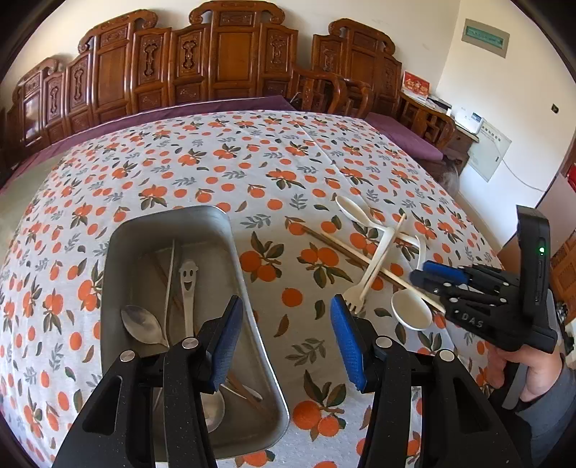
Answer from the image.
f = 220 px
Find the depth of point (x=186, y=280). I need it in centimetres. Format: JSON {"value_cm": 19.8}
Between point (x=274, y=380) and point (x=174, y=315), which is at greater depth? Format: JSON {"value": "point (x=174, y=315)"}
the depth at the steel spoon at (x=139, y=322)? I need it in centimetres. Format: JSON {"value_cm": 15.3}
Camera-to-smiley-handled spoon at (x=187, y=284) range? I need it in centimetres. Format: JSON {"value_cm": 19.7}
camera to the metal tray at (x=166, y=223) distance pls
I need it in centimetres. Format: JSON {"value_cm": 19.8}
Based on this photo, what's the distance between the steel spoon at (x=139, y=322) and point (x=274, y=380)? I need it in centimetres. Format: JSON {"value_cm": 12.7}
